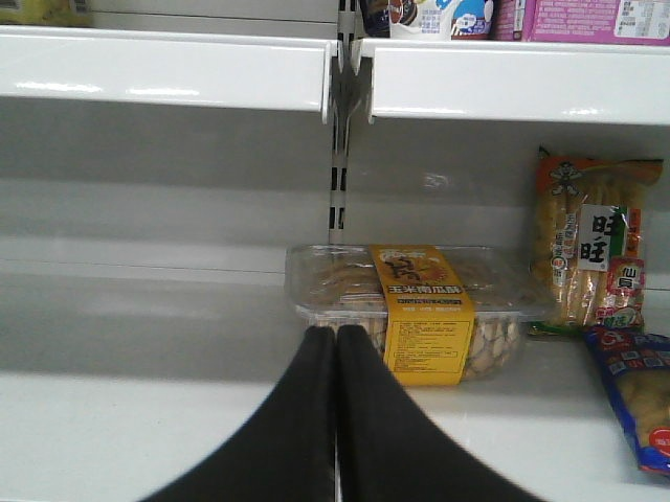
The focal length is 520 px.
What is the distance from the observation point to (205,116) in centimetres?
59.5

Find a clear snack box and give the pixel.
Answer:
(420, 302)

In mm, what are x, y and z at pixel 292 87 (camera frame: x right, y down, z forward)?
(-19, -67, 234)

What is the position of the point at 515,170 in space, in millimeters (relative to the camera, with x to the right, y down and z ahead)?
(210, -74, 604)

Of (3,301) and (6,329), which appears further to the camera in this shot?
(3,301)

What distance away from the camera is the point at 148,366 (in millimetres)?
494

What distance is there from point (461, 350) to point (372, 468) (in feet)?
1.322

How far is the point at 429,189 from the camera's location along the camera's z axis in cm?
61.6

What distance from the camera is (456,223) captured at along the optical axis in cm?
63.0

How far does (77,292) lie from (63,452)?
27.9 centimetres

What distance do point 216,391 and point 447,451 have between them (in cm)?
42.7

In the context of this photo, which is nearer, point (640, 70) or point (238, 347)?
point (640, 70)

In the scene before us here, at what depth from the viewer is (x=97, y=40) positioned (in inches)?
9.22

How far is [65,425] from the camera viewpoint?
416mm

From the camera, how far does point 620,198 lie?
0.554 meters

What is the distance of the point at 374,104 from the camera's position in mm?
211

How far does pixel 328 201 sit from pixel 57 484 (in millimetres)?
389

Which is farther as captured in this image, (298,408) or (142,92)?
(142,92)
